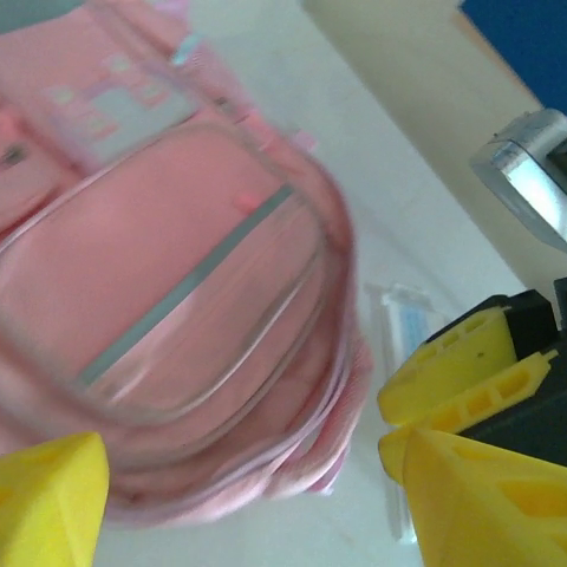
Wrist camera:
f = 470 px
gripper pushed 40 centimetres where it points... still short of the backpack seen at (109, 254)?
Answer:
no
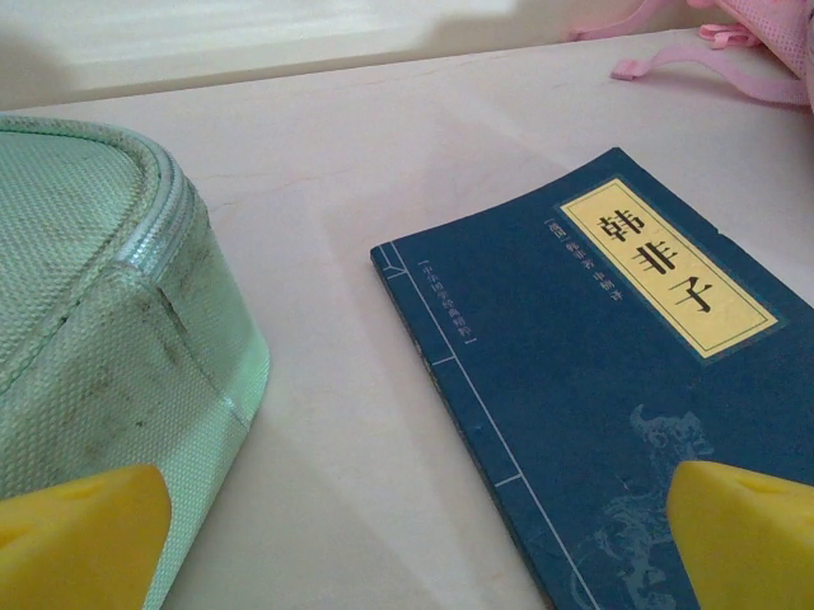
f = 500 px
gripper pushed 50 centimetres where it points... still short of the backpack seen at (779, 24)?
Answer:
no
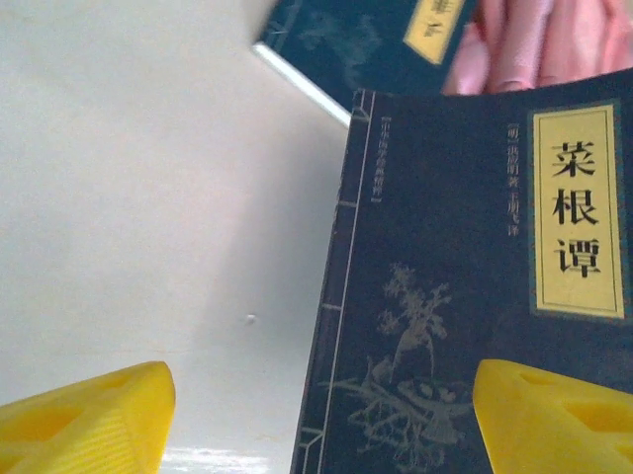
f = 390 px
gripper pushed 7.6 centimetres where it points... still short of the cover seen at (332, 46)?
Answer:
yes
